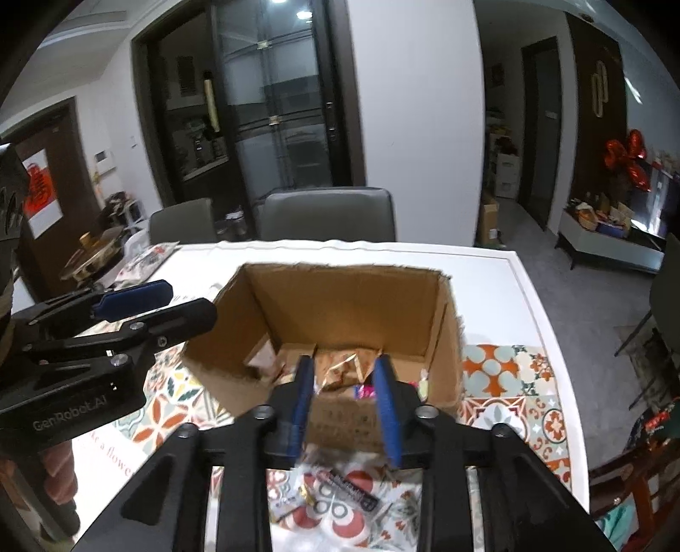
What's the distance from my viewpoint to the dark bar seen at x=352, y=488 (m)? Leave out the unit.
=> 0.217
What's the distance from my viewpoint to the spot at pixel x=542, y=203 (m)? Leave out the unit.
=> 2.125
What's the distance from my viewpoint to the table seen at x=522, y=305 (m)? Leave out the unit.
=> 0.404
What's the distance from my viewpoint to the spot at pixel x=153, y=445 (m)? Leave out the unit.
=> 0.258
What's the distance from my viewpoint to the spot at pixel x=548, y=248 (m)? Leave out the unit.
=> 1.841
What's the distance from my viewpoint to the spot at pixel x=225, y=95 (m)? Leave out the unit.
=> 1.131
